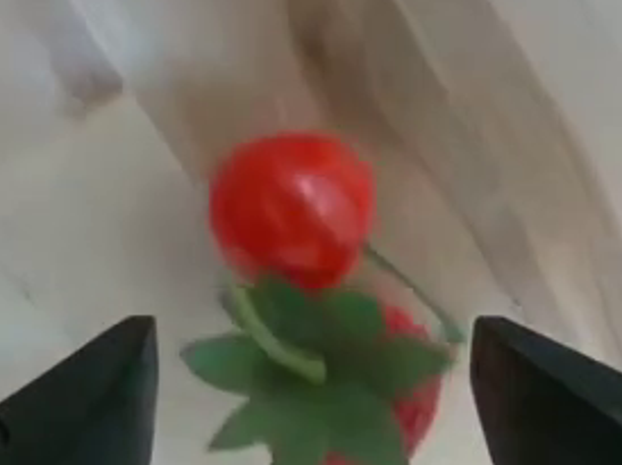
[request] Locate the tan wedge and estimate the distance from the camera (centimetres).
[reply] Not in the image.
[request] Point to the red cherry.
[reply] 291,205
